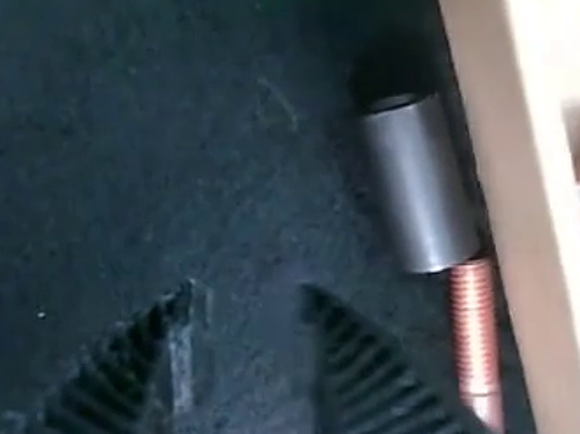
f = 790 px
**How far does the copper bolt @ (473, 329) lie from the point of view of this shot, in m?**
0.182 m

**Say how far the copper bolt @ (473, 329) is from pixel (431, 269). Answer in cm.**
2.2 cm

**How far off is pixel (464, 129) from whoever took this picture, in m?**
0.176 m

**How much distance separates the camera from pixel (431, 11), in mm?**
169 mm

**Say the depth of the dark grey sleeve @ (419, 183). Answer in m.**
0.164 m

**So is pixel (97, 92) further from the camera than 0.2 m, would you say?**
no

